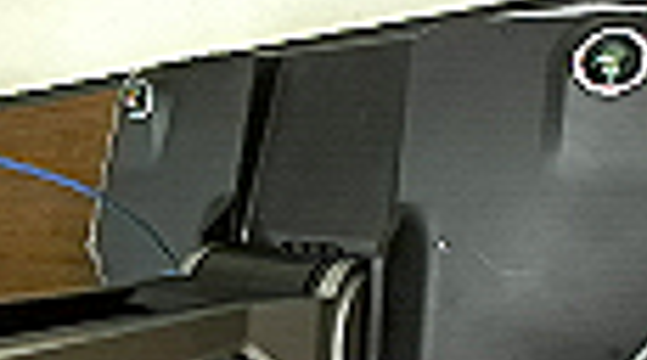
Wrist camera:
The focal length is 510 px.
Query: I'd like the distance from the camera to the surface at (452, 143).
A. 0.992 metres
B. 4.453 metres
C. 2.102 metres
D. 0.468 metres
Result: D. 0.468 metres
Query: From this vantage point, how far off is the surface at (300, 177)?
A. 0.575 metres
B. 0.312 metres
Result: A. 0.575 metres
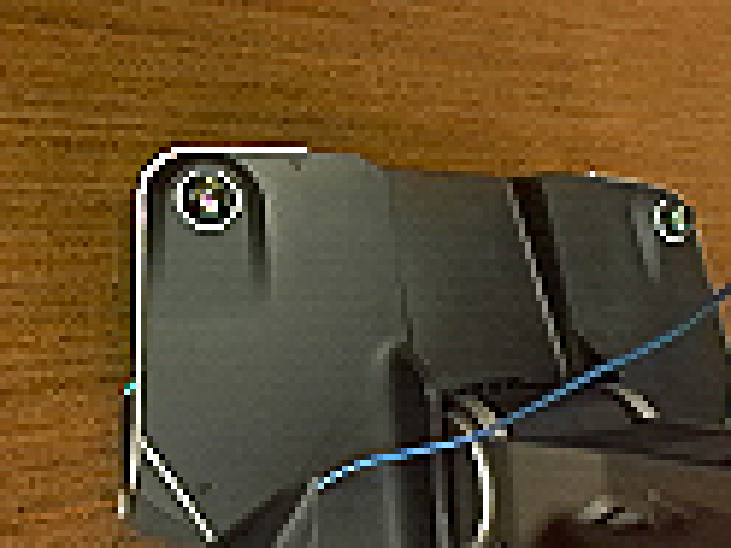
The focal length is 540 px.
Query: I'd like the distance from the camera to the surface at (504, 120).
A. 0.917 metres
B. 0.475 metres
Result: A. 0.917 metres
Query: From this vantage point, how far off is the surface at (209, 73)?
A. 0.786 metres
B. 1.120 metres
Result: A. 0.786 metres
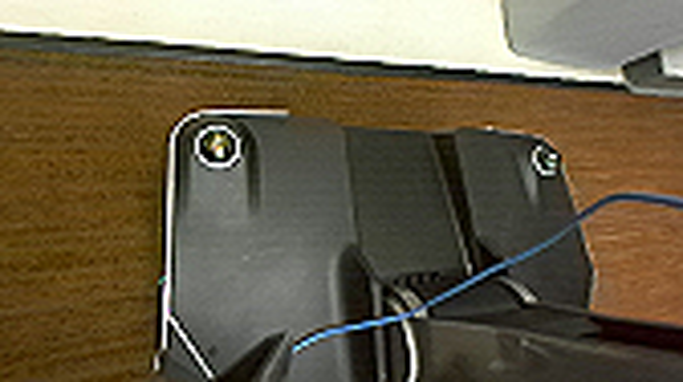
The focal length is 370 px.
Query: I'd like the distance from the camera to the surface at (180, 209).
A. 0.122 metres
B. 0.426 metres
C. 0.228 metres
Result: B. 0.426 metres
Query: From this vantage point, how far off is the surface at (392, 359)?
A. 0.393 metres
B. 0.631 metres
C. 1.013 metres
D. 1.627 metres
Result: A. 0.393 metres
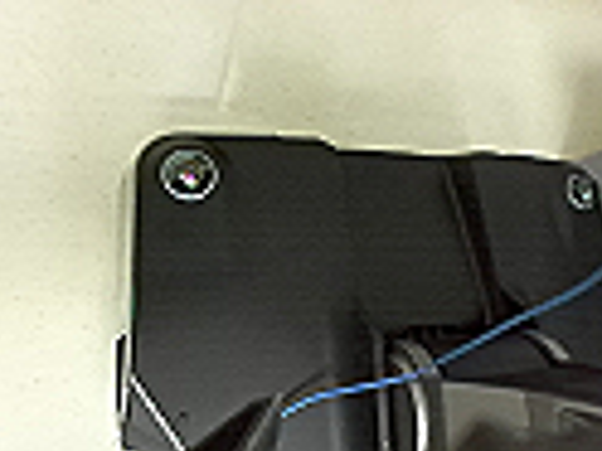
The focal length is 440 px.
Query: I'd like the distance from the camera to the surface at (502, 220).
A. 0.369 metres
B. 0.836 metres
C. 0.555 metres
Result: C. 0.555 metres
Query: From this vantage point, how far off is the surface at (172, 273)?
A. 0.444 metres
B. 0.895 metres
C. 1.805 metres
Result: A. 0.444 metres
